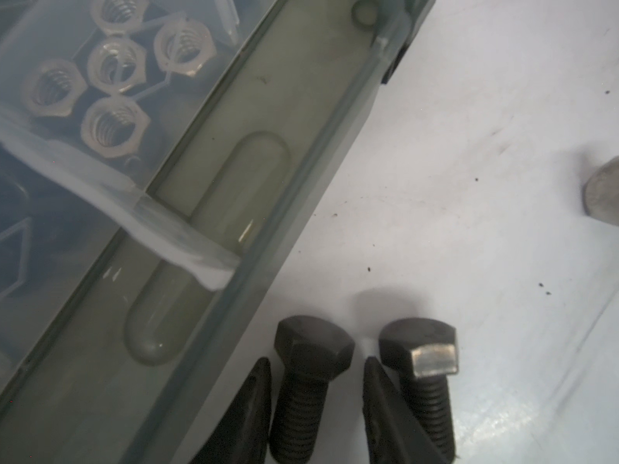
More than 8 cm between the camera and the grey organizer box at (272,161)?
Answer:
Yes
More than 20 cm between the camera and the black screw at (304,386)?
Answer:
No
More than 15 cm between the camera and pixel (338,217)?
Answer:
No
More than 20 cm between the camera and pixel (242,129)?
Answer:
No
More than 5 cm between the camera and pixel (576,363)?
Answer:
Yes
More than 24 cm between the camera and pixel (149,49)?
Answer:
No
